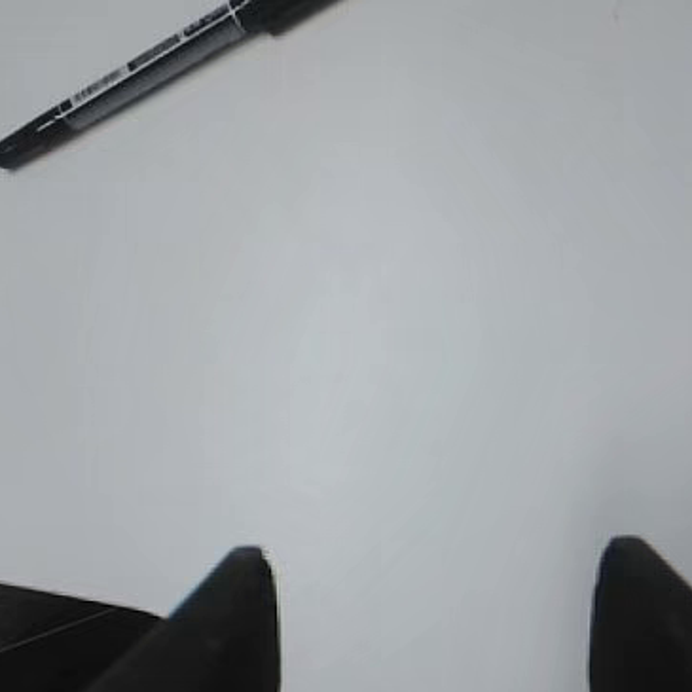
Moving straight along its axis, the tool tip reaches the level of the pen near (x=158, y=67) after 208 millimeters.
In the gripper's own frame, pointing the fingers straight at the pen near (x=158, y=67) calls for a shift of 81 millimeters to the left and 53 millimeters up.
